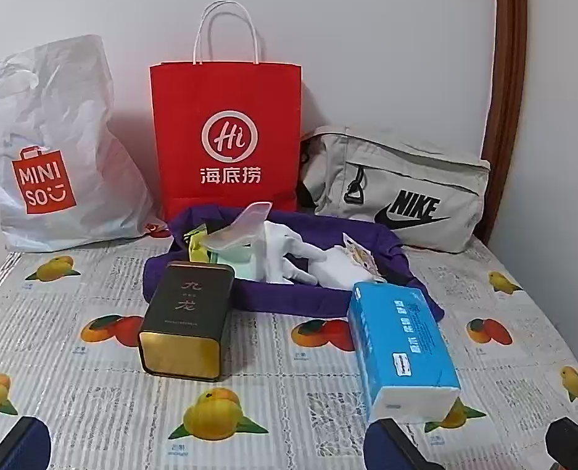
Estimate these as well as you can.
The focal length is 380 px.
Question: Estimate how far from the lens the red paper bag near (228, 137) is. Report lengths in inches.
Answer: Around 22.9 in

Question: Estimate how far from the lens the white Miniso bag near (53, 149) is. Report lengths in inches.
Answer: Around 17.1 in

Question: Estimate how far from the lens the purple cloth tray near (281, 297) is. Report lengths in inches.
Answer: Around 17.8 in

Question: Estimate how far from the lens the grey Nike pouch near (398, 192) is. Report lengths in inches.
Answer: Around 24.6 in

Question: Estimate how far from the lens the blue tissue pack near (401, 352) is. Report lengths in inches.
Answer: Around 13.4 in

Question: Estimate how far from the lens the dark green tin near (186, 309) is. Report lengths in inches.
Answer: Around 13.8 in

Question: How much depth separates the surface at (197, 453) from the surface at (351, 380)? Report lengths in inches.
Answer: Around 4.2 in

